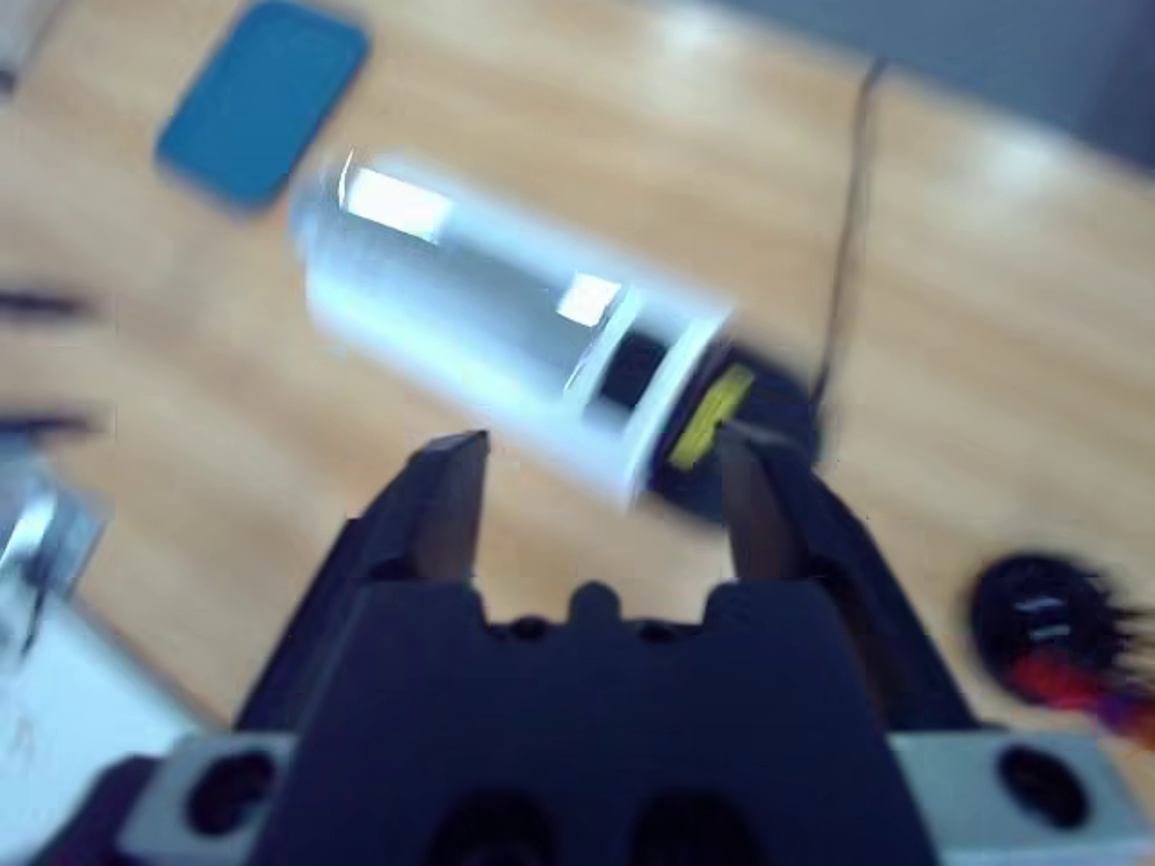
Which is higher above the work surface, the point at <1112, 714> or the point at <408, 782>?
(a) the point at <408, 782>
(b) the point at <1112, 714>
(a)
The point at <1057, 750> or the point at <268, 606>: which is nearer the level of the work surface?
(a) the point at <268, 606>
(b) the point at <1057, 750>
(a)
